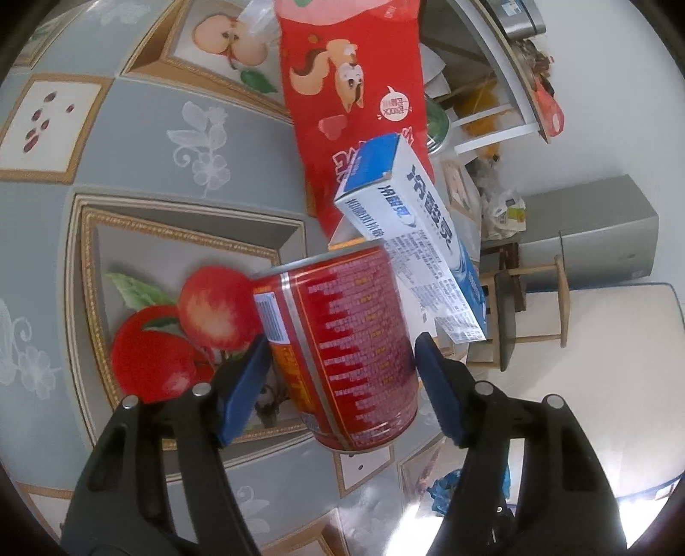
From the camera's viewpoint, the farther of point (468,100) and point (324,377) is point (468,100).
Relative to the camera, point (534,190) sits at a depth of 67.3 in.
Between point (313,138) and point (492,273), the lens is nearest to point (313,138).
In camera coordinates, point (335,107) has a depth of 5.7 in.
As the crow flies, point (317,478) to point (313,138) is 8.6 in.
The 3D distance between point (492,273) and point (534,190) comes to 56.2 in.
The distance between the lens and point (317,478) is 5.3 in.
